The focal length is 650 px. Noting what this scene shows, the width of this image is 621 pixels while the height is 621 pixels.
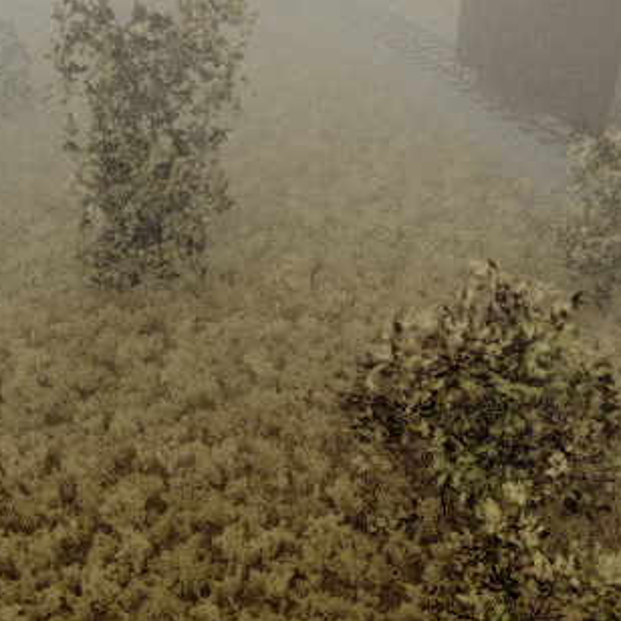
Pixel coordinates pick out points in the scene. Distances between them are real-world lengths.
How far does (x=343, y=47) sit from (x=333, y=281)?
64.9 feet

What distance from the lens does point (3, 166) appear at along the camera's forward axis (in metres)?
21.8

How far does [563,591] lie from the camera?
5346mm

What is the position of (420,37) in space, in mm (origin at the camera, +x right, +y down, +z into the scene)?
(4504, -11847, 30746)

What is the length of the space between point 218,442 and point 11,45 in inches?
859

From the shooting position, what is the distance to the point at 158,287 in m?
15.0

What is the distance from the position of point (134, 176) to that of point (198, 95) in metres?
15.8

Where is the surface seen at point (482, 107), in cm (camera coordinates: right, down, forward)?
(524, -632, 2233)

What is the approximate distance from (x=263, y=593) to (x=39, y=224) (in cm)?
1226

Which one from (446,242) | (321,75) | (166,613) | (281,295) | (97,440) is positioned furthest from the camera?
(321,75)

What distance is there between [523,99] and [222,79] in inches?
462

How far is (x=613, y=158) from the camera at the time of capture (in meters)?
12.5

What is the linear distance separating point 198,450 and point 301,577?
284 cm

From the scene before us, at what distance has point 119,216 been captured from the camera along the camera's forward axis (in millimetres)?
13561

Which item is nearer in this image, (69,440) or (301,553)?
(301,553)

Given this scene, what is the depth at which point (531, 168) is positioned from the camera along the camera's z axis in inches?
729

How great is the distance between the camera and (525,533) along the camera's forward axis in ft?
16.4

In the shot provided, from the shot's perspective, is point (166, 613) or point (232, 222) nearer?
point (166, 613)

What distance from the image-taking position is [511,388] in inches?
298

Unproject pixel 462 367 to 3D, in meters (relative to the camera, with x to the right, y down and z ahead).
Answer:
(1.60, 0.66, 7.35)

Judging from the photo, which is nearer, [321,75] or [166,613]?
[166,613]

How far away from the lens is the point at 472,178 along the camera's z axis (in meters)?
19.1

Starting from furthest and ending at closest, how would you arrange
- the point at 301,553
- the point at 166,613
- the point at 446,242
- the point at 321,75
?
the point at 321,75, the point at 446,242, the point at 301,553, the point at 166,613
